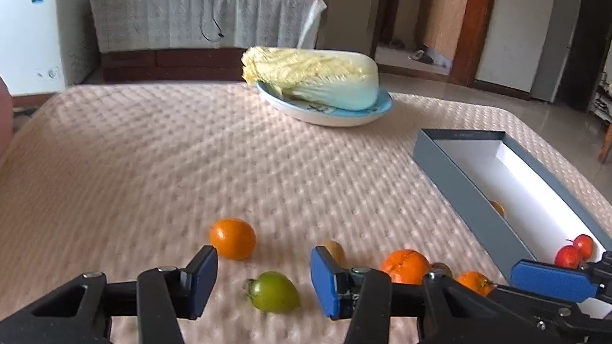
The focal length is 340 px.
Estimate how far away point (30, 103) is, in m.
0.46
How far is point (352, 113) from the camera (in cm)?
46.5
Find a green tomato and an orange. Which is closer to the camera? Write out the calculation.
Green tomato: pixel (273, 292), depth: about 20.5 cm
Orange: pixel (233, 238), depth: about 24.0 cm
Comparison: 20.5 < 24.0
Closer to the camera: green tomato
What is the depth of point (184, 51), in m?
1.65
